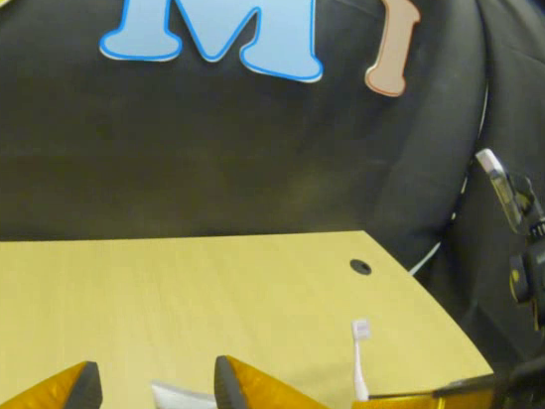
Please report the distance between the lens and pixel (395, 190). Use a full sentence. Looking through the camera, pixel (395, 190) is about 84.0 cm away.
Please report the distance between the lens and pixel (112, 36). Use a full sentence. Looking through the camera, pixel (112, 36) is about 40.2 cm away.
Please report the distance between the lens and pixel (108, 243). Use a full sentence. Looking through the camera, pixel (108, 243) is about 53.8 cm away.
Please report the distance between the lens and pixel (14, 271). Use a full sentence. Looking through the camera, pixel (14, 271) is about 37.7 cm away.
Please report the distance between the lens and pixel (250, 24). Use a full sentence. Looking through the camera, pixel (250, 24) is about 49.8 cm away.
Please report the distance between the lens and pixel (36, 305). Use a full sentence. Looking through the camera, pixel (36, 305) is about 33.7 cm away.
